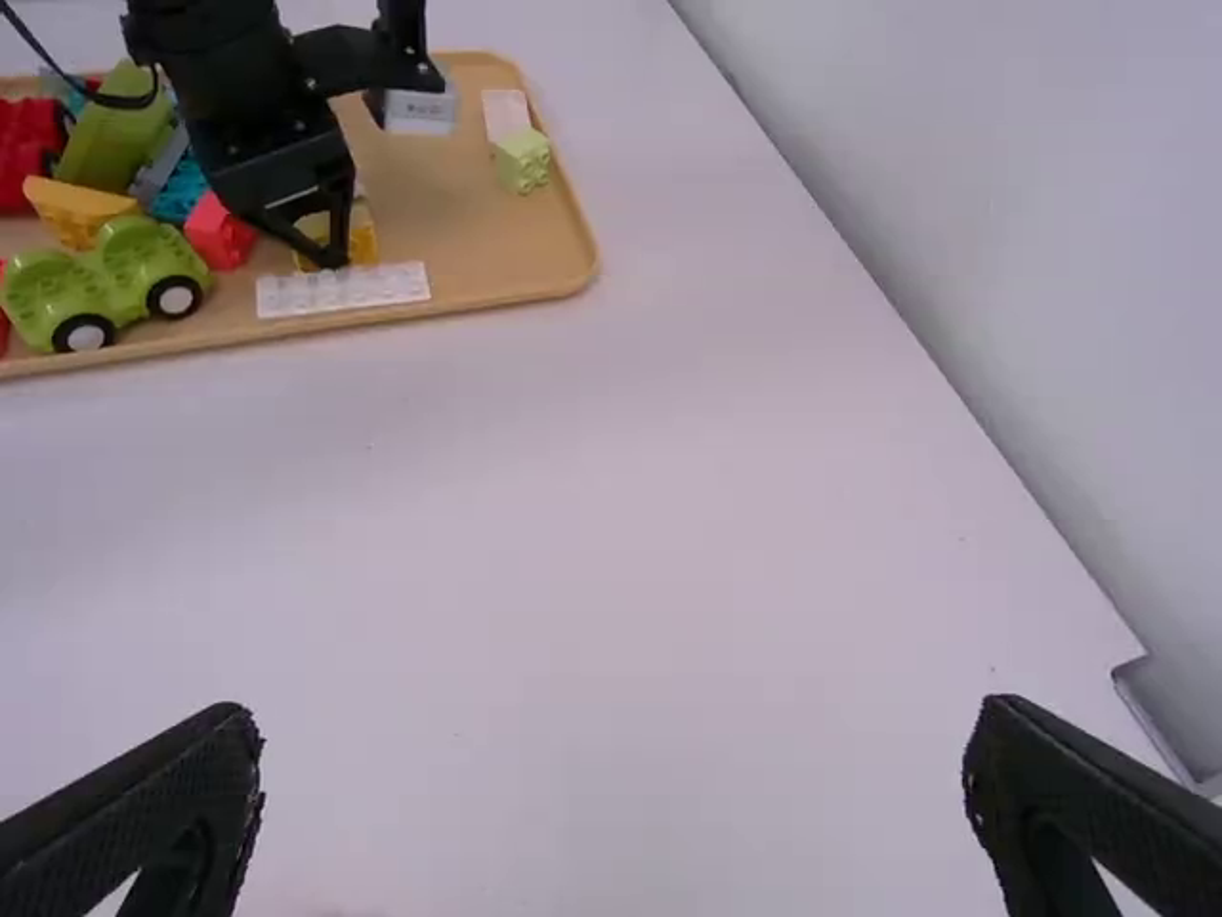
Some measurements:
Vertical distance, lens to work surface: 33.6 centimeters
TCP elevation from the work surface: 23.8 centimeters
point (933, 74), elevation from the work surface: 10.9 centimeters
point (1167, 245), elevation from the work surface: 13.0 centimeters
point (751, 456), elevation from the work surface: 0.0 centimeters
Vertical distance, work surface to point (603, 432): 0.0 centimeters
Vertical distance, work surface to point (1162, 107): 17.0 centimeters
